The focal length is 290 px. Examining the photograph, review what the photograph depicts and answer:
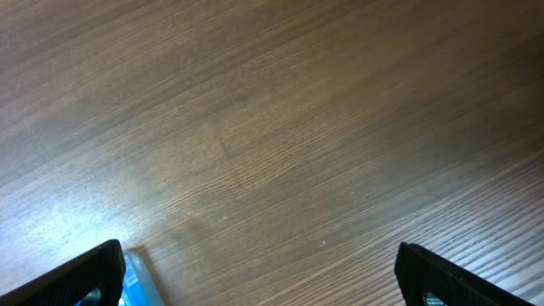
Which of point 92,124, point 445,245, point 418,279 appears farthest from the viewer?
point 92,124

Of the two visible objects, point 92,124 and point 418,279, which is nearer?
point 418,279

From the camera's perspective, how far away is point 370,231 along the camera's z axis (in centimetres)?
33.2

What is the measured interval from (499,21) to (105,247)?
0.46m

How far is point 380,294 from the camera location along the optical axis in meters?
0.33

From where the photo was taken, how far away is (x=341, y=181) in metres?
0.34

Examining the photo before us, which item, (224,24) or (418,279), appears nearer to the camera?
(418,279)

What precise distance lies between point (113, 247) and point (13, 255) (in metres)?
0.38

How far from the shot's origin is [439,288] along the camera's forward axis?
7.5cm

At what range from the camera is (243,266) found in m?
0.33

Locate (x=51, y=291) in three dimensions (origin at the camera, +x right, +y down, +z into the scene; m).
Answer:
(-0.049, 0.031, 0.062)

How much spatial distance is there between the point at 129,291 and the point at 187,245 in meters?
0.08

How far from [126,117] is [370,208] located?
0.32 meters

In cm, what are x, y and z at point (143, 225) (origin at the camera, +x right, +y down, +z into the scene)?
(-15.5, 8.8, 33.9)

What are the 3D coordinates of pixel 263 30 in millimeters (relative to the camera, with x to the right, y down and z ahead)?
(-11, -154, 354)

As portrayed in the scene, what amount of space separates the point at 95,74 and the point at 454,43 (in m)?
0.45

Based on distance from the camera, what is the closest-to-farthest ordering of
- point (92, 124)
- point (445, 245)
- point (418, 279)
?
1. point (418, 279)
2. point (445, 245)
3. point (92, 124)

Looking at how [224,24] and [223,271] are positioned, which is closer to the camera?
[223,271]

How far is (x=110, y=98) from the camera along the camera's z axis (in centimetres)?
35.2

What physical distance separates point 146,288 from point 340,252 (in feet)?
0.74

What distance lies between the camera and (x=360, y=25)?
0.35 meters

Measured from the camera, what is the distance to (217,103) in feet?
1.14

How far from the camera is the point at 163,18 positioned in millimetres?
358
